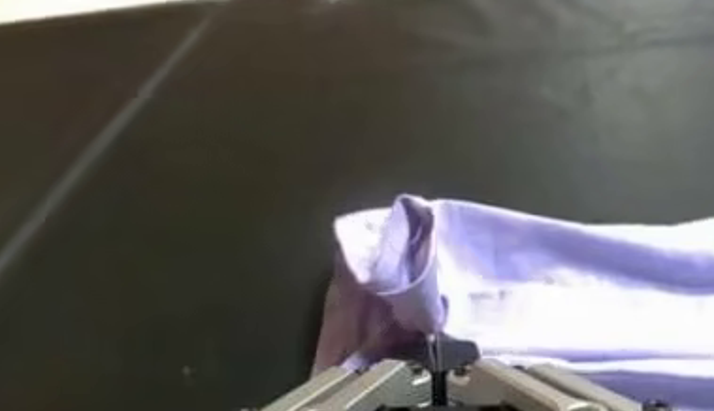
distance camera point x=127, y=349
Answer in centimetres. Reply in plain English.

The z-distance from the camera to point x=127, y=349 is 30.7 centimetres.

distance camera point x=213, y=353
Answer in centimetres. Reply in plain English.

The z-distance from the camera to point x=213, y=353 is 29.0 centimetres.

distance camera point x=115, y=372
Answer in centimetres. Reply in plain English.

The z-distance from the camera to point x=115, y=372 is 29.7 centimetres.

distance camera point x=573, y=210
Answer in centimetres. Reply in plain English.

The z-distance from the camera to point x=573, y=210 is 30.0 centimetres.

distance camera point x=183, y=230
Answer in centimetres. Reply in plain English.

The z-distance from the camera to point x=183, y=230 is 36.7 centimetres.

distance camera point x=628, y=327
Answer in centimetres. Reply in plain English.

The z-distance from the camera to point x=628, y=327 is 24.4 centimetres.

